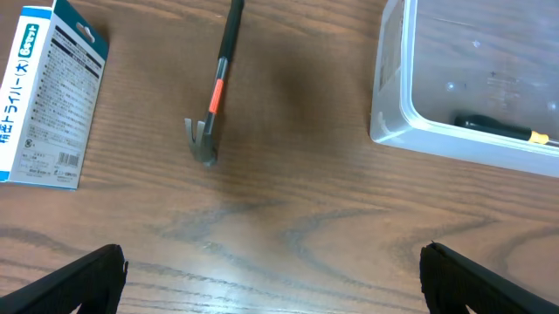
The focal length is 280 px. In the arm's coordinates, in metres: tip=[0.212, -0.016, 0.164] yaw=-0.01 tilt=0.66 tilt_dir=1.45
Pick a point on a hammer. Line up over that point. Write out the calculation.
Hammer: pixel (201, 143)
Going straight down, the gripper lands at: (263, 230)
Gap right in the image ≈ -0.059 m
Gap up in the image ≈ 0.077 m
Image right, in the arm's axes = (cos(yaw), sin(yaw)) = (cos(-0.01), sin(-0.01)) = (1.000, -0.010)
Image up, in the arm's axes = (-sin(yaw), cos(yaw)) = (0.010, 1.000)
Move = gap right × image right + gap up × image up = -0.059 × (1.000, -0.010) + 0.077 × (0.010, 1.000) = (-0.058, 0.078) m
New position = tip + move = (0.212, -0.016) + (-0.058, 0.078) = (0.154, 0.062) m
Distance to move = √((-0.058)² + 0.078²) = 0.097 m
Lined up before the move (within 0.02 m)? 0.097 ≥ 0.02, so no
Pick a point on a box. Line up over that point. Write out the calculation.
Box: pixel (51, 83)
Going straight down, the gripper lands at: (263, 230)
Gap right in the image ≈ -0.169 m
Gap up in the image ≈ 0.112 m
Image right, in the arm's axes = (cos(yaw), sin(yaw)) = (cos(-0.01), sin(-0.01)) = (1.000, -0.010)
Image up, in the arm's axes = (-sin(yaw), cos(yaw)) = (0.010, 1.000)
Move = gap right × image right + gap up × image up = -0.169 × (1.000, -0.010) + 0.112 × (0.010, 1.000) = (-0.168, 0.114) m
New position = tip + move = (0.212, -0.016) + (-0.168, 0.114) = (0.044, 0.098) m
Distance to move = √((-0.168)² + 0.114²) = 0.203 m
Lined up before the move (within 0.02 m)? 0.203 ≥ 0.02, so no
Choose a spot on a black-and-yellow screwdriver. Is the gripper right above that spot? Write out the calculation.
Black-and-yellow screwdriver: pixel (478, 122)
Going straight down, the gripper lands at: (263, 230)
Gap right in the image ≈ 0.227 m
Gap up in the image ≈ 0.113 m
Image right, in the arm's axes = (cos(yaw), sin(yaw)) = (cos(-0.01), sin(-0.01)) = (1.000, -0.010)
Image up, in the arm's axes = (-sin(yaw), cos(yaw)) = (0.010, 1.000)
Move = gap right × image right + gap up × image up = 0.227 × (1.000, -0.010) + 0.113 × (0.010, 1.000) = (0.228, 0.111) m
New position = tip + move = (0.212, -0.016) + (0.228, 0.111) = (0.440, 0.095) m
Distance to move = √(0.228² + 0.111²) = 0.254 m
Lined up (within 0.02 m)? 0.254 ≥ 0.02, so no
